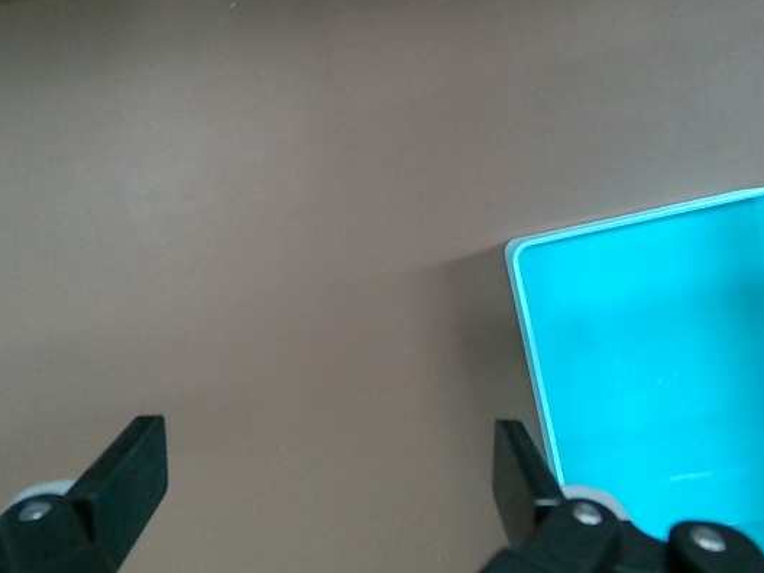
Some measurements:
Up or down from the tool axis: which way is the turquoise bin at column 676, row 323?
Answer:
Down.
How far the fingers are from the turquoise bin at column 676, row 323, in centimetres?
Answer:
About 44.4 cm.
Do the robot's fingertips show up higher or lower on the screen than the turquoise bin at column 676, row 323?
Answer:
Lower.
